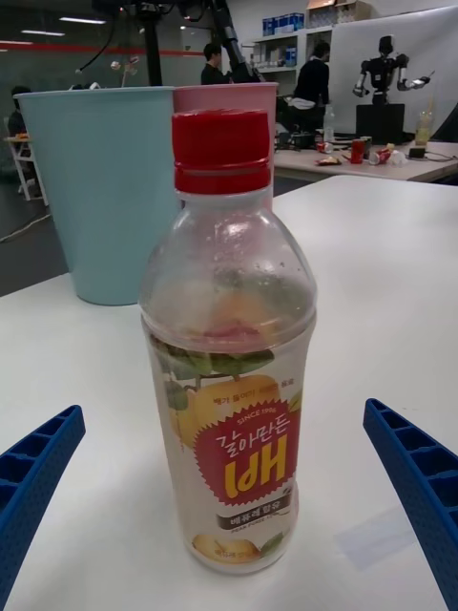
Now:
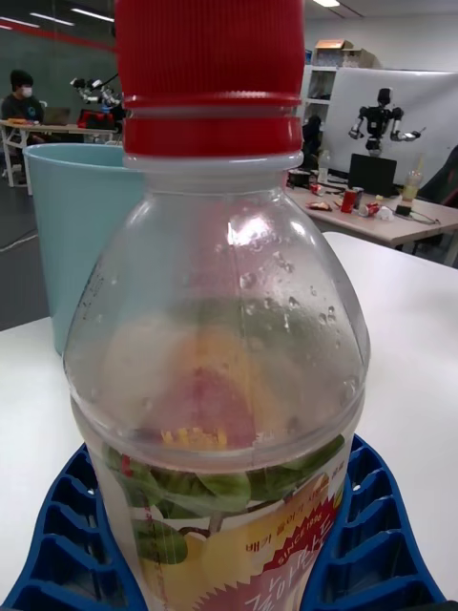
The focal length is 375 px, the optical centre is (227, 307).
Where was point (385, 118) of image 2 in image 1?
[390, 68]
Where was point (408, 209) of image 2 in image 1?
[422, 150]
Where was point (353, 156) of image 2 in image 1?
[358, 107]
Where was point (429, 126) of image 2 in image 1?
[439, 69]
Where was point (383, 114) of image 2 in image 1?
[386, 64]
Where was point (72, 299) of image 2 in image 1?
[82, 234]
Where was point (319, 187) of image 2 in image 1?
[326, 145]
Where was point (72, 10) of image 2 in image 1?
[60, 19]
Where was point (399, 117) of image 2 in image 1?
[404, 65]
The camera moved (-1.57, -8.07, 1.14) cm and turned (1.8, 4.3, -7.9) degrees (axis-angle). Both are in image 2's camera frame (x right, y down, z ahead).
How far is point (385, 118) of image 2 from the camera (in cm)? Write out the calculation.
Match in image 1: (390, 68)
Lens distortion: small
Without the rotation = (390, 68) rotated by (-1.8, -4.3, 7.9) degrees = (384, 113)
Parallax in y = 113 − 118 = -5 px, too small to triangulate
Depth ≈ 470.0 cm
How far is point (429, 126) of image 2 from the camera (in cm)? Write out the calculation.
Match in image 1: (439, 69)
Lens distortion: small
Without the rotation = (439, 69) rotated by (-1.8, -4.3, 7.9) degrees = (428, 122)
Parallax in y = 122 − 126 = -4 px, too small to triangulate
Depth ≈ 510.1 cm
